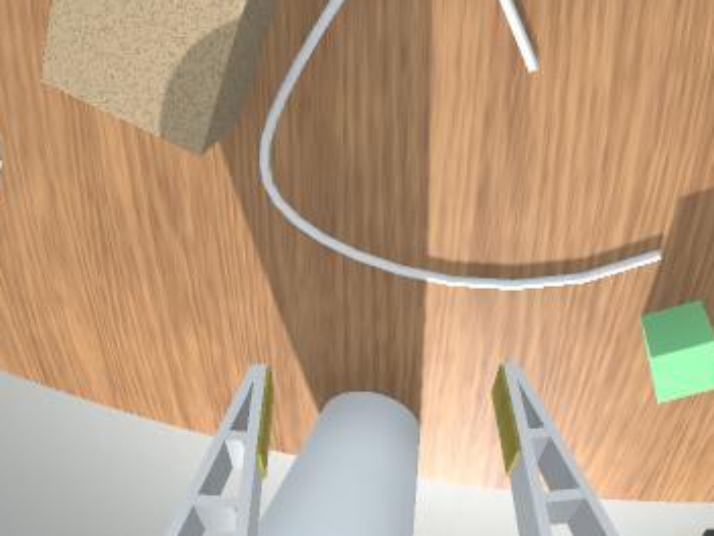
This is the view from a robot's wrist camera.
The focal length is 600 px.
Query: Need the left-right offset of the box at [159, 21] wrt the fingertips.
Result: Left by 0.074 metres.
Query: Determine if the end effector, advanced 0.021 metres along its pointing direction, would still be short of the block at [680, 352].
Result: Yes.
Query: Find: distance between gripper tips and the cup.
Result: ~0.117 metres.
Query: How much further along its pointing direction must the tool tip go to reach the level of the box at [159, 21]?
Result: ~0.104 metres.
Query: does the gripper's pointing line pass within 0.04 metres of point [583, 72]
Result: No.
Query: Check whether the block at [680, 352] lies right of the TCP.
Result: Yes.
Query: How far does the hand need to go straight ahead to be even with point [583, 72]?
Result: ~0.103 metres.
